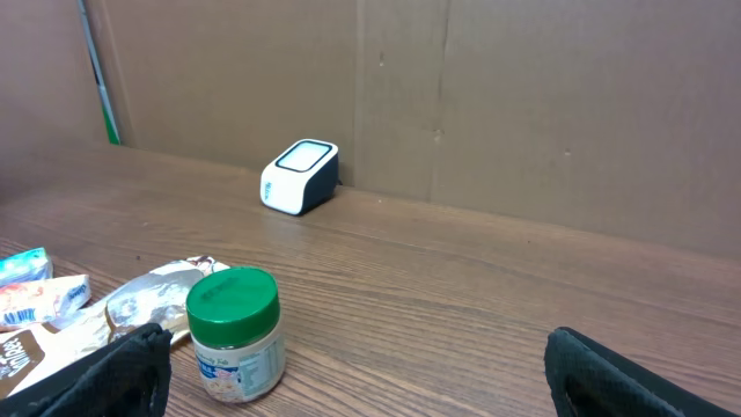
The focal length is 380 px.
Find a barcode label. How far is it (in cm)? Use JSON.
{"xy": [24, 316], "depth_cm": 33.8}
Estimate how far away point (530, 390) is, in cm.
30.2
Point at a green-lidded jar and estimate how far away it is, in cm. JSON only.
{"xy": [233, 302], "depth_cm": 26.9}
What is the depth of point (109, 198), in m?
0.635
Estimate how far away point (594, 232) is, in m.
0.555
